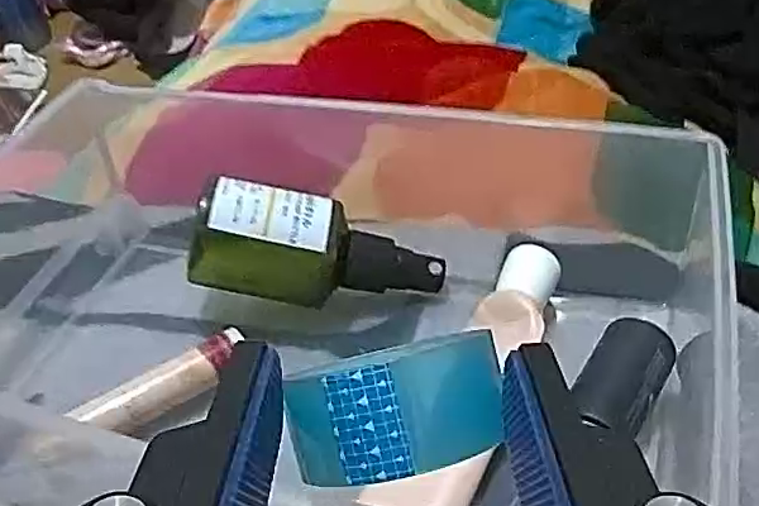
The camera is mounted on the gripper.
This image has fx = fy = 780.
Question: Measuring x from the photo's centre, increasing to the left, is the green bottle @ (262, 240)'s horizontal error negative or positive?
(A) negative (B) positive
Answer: B

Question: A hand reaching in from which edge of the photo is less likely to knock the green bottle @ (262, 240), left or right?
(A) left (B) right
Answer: B

